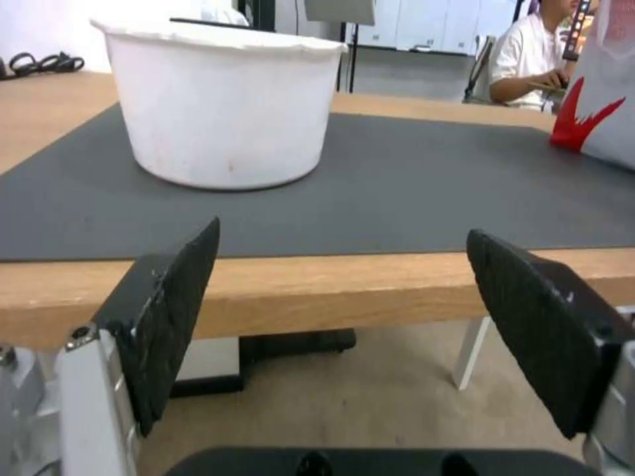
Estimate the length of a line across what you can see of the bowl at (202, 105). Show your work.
True span ~ 18.6 cm
Endpoints: (118, 97), (327, 119)
Span in pixels = sqrt((327 - 118)**2 + (119 - 97)**2) = 210 px
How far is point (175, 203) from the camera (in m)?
0.27
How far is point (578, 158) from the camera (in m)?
0.53
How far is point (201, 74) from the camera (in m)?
0.24
